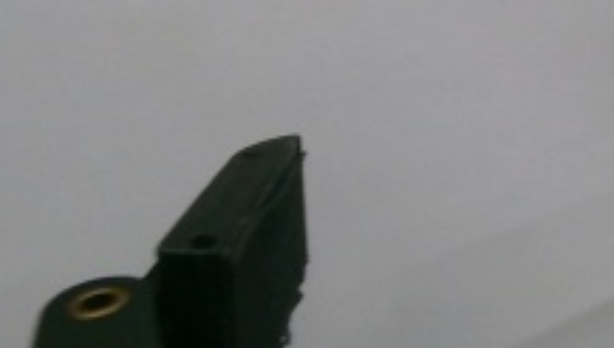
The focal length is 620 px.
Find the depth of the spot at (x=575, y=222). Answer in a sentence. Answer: I'd estimate 21.4 centimeters.
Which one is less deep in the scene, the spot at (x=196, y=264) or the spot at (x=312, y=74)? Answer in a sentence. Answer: The closer one is the spot at (x=196, y=264).
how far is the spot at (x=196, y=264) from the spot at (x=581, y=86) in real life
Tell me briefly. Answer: ~25.0 centimeters
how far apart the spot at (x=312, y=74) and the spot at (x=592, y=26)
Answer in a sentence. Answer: It's about 15.9 centimeters.
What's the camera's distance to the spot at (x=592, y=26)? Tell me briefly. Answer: Looks like 30.9 centimeters.
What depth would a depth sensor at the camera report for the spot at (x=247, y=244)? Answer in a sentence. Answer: Its depth is about 7.4 centimeters.
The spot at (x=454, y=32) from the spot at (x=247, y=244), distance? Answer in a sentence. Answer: My estimate is 25.4 centimeters.
